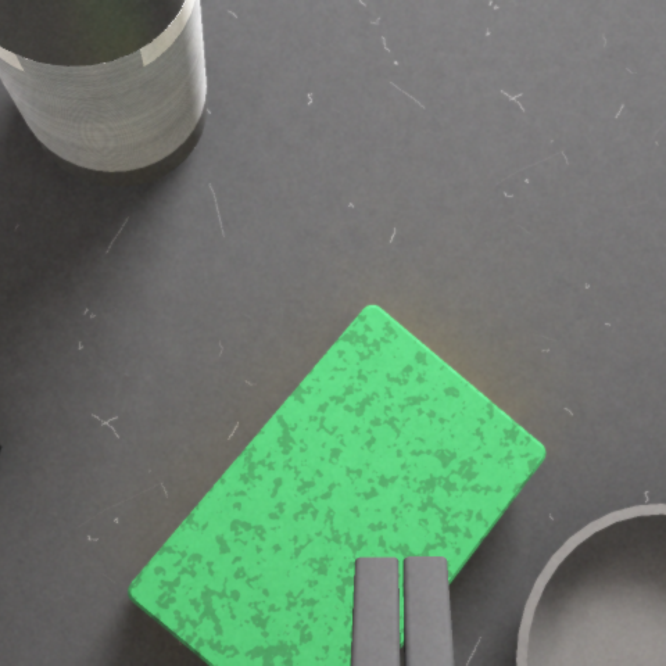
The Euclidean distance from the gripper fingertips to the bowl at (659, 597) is 6.7 inches.
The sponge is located 4.3 inches from the end effector's fingertips.
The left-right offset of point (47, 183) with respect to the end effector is 4.2 inches left.
